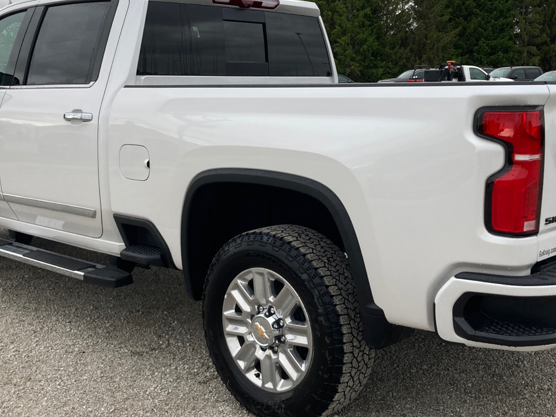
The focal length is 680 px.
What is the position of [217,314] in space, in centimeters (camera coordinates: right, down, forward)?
(-28, 50, 321)

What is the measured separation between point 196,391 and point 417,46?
173ft

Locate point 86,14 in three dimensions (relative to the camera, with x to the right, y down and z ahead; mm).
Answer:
(-1128, -1144, 4002)

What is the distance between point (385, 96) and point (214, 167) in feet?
3.04

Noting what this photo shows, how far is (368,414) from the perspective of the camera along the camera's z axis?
319cm

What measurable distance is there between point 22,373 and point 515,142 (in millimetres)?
2779

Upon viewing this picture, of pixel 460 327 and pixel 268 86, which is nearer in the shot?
pixel 460 327

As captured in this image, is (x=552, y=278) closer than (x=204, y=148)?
Yes

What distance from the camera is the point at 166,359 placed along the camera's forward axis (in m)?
3.82

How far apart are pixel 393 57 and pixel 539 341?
172ft

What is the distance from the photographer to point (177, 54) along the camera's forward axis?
3912mm

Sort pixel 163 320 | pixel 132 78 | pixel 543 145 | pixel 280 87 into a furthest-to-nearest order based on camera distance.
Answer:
1. pixel 163 320
2. pixel 132 78
3. pixel 280 87
4. pixel 543 145

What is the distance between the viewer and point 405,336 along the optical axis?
2808 millimetres

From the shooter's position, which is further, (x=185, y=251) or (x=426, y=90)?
(x=185, y=251)

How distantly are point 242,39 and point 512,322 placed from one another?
255cm

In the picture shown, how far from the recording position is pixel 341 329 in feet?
8.99

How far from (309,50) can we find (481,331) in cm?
280

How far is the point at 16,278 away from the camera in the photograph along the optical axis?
5305 millimetres

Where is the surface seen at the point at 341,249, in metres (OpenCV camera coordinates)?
(0.29, 0.18, 3.08)

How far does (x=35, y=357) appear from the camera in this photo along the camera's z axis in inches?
152

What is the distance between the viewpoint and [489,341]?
2394 millimetres

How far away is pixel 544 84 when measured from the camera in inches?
94.4

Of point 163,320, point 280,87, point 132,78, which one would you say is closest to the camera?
point 280,87
